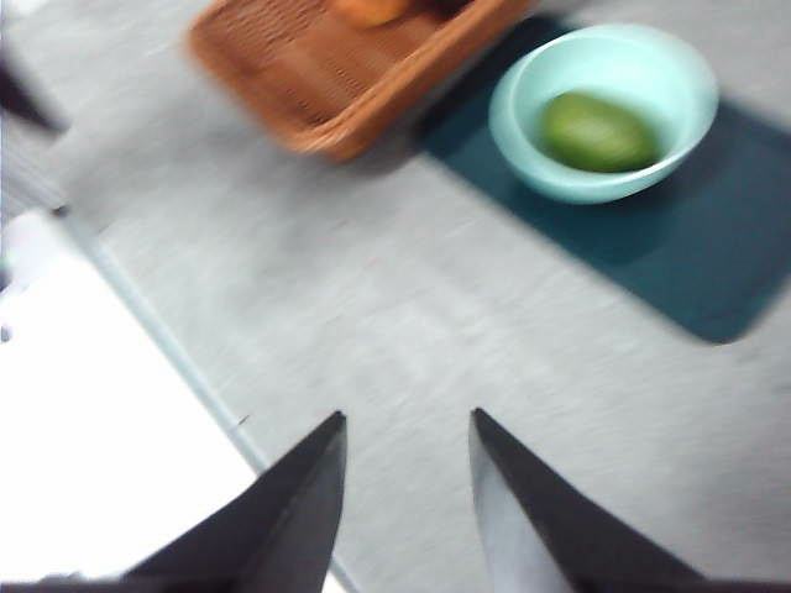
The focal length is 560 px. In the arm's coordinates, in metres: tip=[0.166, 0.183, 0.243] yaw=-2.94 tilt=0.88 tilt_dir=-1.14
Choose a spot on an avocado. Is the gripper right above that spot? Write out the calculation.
Avocado: at (591, 135)
Where the gripper would land: (505, 526)
Gap right in the image ≈ 0.074 m
Gap up in the image ≈ 0.216 m
Image right, in the arm's axes = (cos(yaw), sin(yaw)) = (cos(-2.94), sin(-2.94)) = (-0.980, -0.200)
Image up, in the arm's axes = (-sin(yaw), cos(yaw)) = (0.200, -0.980)
Move = gap right · image right + gap up · image up = 0.074 · (-0.980, -0.200) + 0.216 · (0.200, -0.980) = (-0.029, -0.226) m
New position = tip + move = (0.166, 0.183) + (-0.029, -0.226) = (0.137, -0.043) m
Distance to move = √((-0.029)² + (-0.226)²) = 0.228 m
Lined up (within 0.02 m)? 0.228 ≥ 0.02, so no
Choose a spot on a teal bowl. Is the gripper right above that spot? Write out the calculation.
Teal bowl: at (635, 67)
Where the gripper would land: (505, 526)
Gap right in the image ≈ 0.109 m
Gap up in the image ≈ 0.275 m
Image right, in the arm's axes = (cos(yaw), sin(yaw)) = (cos(-2.94), sin(-2.94)) = (-0.980, -0.200)
Image up, in the arm's axes = (-sin(yaw), cos(yaw)) = (0.200, -0.980)
Move = gap right · image right + gap up · image up = 0.109 · (-0.980, -0.200) + 0.275 · (0.200, -0.980) = (-0.052, -0.291) m
New position = tip + move = (0.166, 0.183) + (-0.052, -0.291) = (0.114, -0.108) m
Distance to move = √((-0.052)² + (-0.291)²) = 0.296 m
Lined up (within 0.02 m)? 0.296 ≥ 0.02, so no
